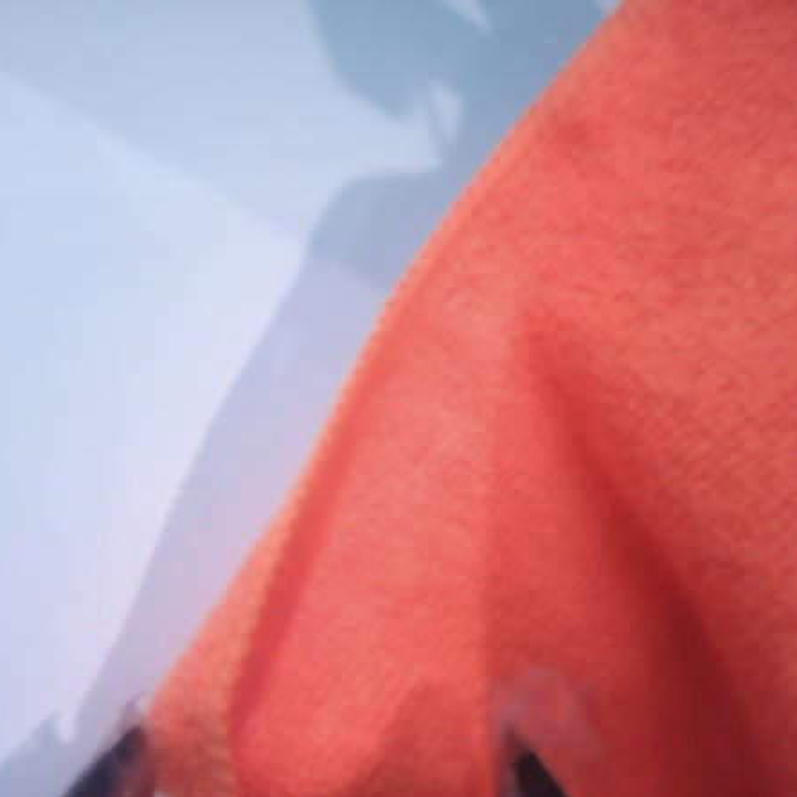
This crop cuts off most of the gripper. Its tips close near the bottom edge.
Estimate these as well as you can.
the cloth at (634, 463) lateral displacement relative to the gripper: right by 0.044 m
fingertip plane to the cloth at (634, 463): 0.041 m
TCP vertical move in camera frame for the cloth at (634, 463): up
